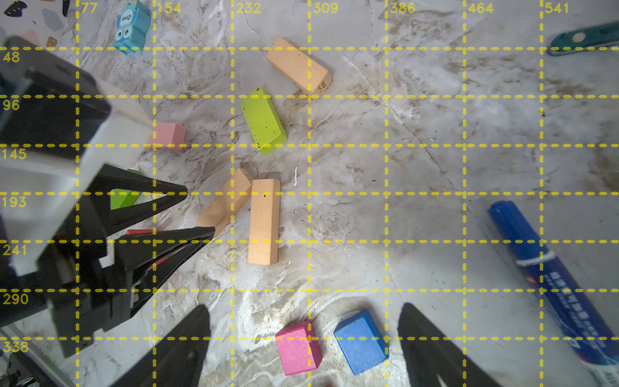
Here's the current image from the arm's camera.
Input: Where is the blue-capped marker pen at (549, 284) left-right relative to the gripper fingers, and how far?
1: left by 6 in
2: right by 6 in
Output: 2
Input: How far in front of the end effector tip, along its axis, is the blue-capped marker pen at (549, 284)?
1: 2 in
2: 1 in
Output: 2
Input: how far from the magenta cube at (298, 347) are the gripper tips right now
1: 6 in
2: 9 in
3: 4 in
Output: 3
